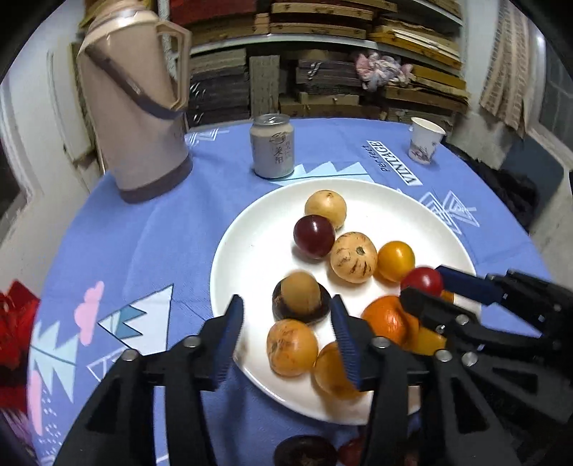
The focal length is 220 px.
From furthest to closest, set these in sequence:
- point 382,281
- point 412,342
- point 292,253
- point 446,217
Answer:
point 446,217, point 292,253, point 382,281, point 412,342

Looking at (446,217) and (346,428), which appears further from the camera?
(446,217)

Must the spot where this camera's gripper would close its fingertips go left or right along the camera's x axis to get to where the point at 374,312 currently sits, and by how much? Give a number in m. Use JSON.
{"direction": "right", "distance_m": 0.061}

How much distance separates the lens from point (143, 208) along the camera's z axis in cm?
30.2

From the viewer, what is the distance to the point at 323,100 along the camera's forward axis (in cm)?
107.7

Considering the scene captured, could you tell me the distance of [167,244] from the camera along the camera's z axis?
24.8cm

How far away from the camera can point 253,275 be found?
0.672 ft

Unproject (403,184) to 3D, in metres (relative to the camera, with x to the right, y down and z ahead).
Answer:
(0.192, -0.099, 0.321)

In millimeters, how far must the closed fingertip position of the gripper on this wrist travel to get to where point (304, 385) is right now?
67

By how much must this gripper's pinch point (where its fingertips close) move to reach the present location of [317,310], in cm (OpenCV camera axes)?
(2.3, 1.5, 2.8)

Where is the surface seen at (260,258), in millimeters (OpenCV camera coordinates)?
(-27, 15, 217)

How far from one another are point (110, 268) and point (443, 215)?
1.577ft

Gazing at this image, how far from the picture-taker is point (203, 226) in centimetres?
26.6

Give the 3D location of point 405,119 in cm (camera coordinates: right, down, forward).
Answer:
(73.8, -77.5, 107.0)

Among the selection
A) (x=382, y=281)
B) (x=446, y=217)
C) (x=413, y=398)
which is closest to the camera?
(x=413, y=398)

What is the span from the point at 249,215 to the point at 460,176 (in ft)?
1.46

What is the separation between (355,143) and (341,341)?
42.8 cm

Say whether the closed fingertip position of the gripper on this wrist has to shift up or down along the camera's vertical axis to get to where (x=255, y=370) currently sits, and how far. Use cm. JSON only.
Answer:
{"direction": "down", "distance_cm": 4.8}

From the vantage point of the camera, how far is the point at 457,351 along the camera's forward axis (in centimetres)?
6.6

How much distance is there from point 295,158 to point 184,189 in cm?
19.9

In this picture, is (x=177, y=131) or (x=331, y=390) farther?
(x=177, y=131)

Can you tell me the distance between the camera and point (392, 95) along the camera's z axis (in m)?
0.94

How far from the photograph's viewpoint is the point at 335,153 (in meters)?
0.38

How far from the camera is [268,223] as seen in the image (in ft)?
0.77

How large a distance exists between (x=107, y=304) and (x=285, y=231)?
23.2 cm

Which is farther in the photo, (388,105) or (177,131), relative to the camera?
(388,105)

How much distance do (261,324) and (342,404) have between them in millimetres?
93
